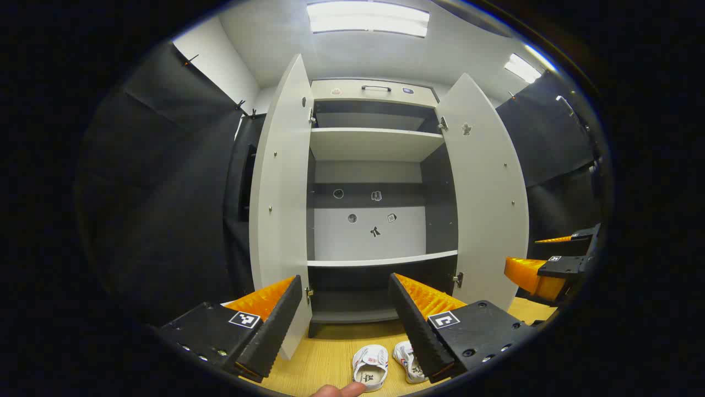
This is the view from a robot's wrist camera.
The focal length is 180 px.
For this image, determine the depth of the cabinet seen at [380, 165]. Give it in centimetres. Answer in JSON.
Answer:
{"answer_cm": 75.7}
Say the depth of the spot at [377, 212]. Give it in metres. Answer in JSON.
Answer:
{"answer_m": 0.726}
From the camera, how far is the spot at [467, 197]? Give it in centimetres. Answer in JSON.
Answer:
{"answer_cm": 41.9}
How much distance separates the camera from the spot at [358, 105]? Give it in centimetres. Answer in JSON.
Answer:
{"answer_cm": 58.3}
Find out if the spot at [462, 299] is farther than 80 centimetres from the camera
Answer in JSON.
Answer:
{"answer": false}
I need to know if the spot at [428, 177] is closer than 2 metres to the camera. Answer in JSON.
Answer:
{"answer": true}
